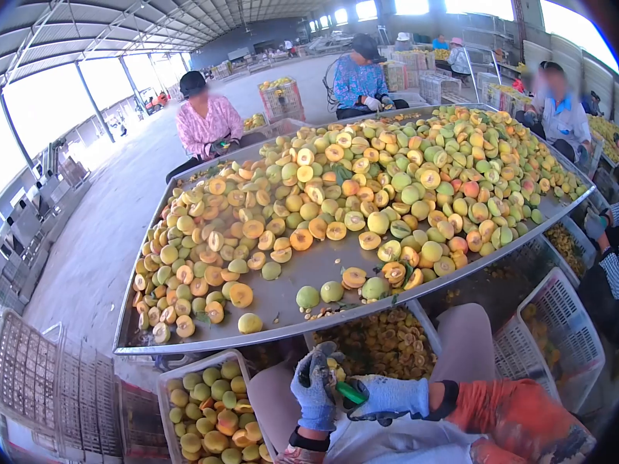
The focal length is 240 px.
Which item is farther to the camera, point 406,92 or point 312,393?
point 406,92

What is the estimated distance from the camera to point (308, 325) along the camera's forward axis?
21.36 inches

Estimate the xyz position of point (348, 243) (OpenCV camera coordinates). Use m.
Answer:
(0.117, 0.035, 0.703)

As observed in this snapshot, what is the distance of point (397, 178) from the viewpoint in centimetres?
77.1

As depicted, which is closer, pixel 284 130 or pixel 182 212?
pixel 182 212

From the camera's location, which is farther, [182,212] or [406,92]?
[406,92]

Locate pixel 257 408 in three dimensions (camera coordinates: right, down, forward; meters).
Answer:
(-0.111, 0.395, 0.415)

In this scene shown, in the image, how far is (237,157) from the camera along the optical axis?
4.309ft

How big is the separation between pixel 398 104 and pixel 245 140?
115.7cm

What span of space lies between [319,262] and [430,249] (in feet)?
1.023

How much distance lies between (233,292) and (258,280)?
97 mm

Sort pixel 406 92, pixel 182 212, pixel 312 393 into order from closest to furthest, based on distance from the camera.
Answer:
pixel 312 393 < pixel 182 212 < pixel 406 92

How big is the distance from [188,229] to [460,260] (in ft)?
2.785

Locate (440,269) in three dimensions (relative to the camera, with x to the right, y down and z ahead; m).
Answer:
(0.339, 0.095, 0.540)

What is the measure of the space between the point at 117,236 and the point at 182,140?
1.438 m

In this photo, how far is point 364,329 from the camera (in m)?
0.702

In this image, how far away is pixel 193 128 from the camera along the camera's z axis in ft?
4.380

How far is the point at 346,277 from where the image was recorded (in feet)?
1.917

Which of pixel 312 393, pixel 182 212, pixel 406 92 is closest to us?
pixel 312 393

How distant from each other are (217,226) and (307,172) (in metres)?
0.373

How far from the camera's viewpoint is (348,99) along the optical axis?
1.509 metres

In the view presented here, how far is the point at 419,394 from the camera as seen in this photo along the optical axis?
0.760ft

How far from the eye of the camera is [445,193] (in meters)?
0.690
